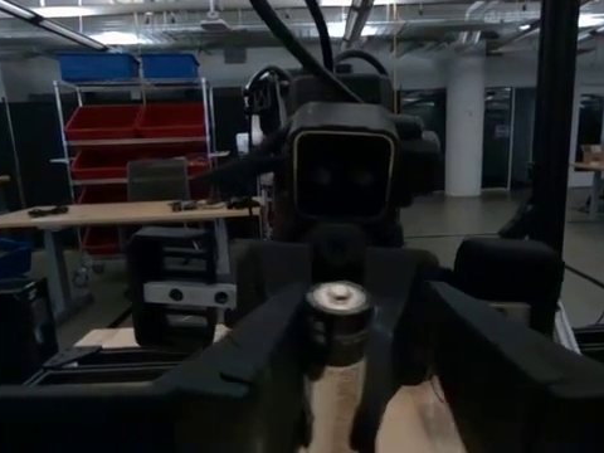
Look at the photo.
Tell me the width of the black copper-topped battery in the real world. Answer in cm. Digits only.
Answer:
1.4
Work out how far the black copper-topped battery is from the camera's viewpoint. Answer in cm. Digits only.
Answer:
9.1
wondering how long the black copper-topped battery is
Answer in cm. Digits only.
Answer:
2.1
